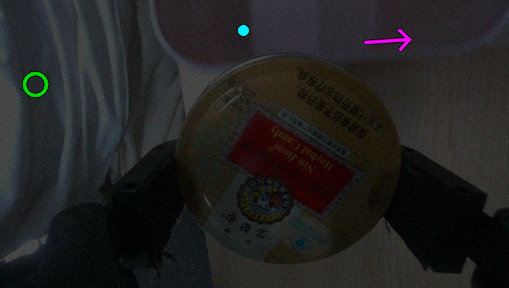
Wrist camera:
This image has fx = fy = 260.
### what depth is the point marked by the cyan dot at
234mm

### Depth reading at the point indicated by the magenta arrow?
233mm

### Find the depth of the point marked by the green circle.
232mm

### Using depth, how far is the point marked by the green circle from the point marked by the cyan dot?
192mm

